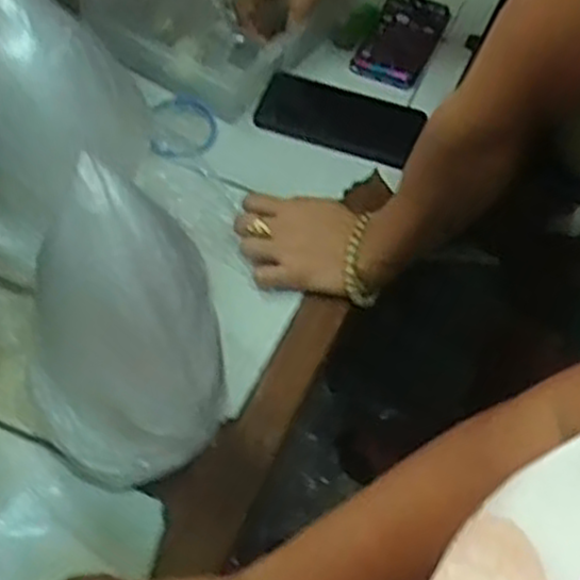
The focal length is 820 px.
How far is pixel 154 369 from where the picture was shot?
473mm

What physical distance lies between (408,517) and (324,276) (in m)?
0.317

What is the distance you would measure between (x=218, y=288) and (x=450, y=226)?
8.02 inches

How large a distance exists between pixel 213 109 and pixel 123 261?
1.440 feet

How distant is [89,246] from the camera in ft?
1.433

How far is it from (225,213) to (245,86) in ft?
0.536

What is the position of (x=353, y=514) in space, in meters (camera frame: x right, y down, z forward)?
(0.035, 0.122, 0.441)

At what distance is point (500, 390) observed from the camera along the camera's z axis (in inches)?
61.01

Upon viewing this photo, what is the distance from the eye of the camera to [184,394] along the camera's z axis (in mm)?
488

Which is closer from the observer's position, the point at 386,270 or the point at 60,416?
the point at 60,416

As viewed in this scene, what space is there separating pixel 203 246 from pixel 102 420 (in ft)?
0.801

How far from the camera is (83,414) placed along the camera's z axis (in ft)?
1.745

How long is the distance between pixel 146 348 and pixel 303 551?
14.4cm

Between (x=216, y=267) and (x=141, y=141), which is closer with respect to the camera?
(x=141, y=141)

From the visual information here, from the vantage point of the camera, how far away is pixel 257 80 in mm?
857

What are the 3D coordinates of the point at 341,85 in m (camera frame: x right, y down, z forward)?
(0.055, -0.217, 0.883)

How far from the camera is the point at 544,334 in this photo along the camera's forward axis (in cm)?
168.2

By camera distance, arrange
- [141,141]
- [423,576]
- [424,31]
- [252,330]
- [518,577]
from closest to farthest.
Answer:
[518,577]
[423,576]
[141,141]
[252,330]
[424,31]

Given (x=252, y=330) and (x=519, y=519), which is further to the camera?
(x=252, y=330)

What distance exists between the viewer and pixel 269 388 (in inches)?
26.50

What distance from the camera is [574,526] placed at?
24.6 cm

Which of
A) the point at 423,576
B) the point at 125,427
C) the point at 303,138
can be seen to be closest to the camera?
the point at 423,576

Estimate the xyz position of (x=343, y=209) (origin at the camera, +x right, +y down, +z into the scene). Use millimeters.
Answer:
(48, -73, 747)
